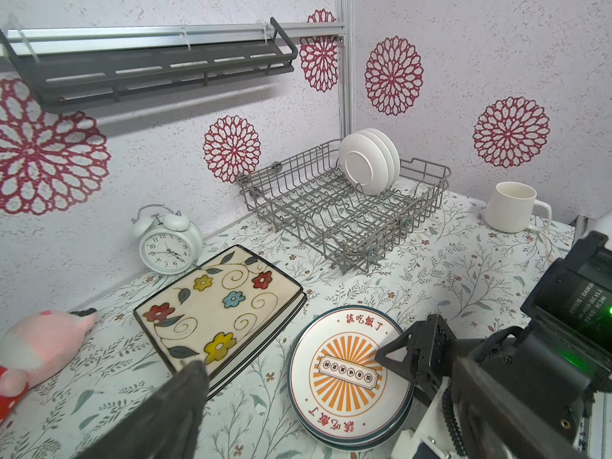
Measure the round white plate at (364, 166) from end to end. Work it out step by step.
Real size ≈ 18.4 cm
Edges: (347, 135), (379, 192)
Size in the image = √((379 - 347)² + (192 - 135)²) = 65 px
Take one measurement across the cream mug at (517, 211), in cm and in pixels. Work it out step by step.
Real size ≈ 11.3 cm
Edges: (517, 182), (517, 231)
Size in the image = 231 - 182 = 49 px
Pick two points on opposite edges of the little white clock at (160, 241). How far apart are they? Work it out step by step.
Real size ≈ 13.0 cm
Edges: (142, 260), (186, 216)
Size in the image = √((186 - 142)² + (260 - 216)²) = 62 px
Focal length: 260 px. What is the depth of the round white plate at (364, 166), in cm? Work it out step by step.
Distance from the camera = focal length · real size / size in the image = 260 · 18.4 / 65 = 73.6 cm
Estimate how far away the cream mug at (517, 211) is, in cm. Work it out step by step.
Distance from the camera = focal length · real size / size in the image = 260 · 11.3 / 49 = 60.0 cm
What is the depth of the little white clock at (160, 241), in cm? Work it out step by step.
Distance from the camera = focal length · real size / size in the image = 260 · 13.0 / 62 = 54.5 cm
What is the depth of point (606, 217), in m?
0.204
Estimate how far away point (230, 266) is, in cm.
51.8
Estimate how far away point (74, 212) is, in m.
0.502
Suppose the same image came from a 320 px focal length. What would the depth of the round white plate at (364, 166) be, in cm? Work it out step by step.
Distance from the camera = focal length · real size / size in the image = 320 · 18.4 / 65 = 90.6 cm
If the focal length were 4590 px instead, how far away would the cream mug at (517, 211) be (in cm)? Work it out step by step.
Distance from the camera = focal length · real size / size in the image = 4590 · 11.3 / 49 = 1058.5 cm
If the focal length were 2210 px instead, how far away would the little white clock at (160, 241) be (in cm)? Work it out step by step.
Distance from the camera = focal length · real size / size in the image = 2210 · 13.0 / 62 = 463.4 cm
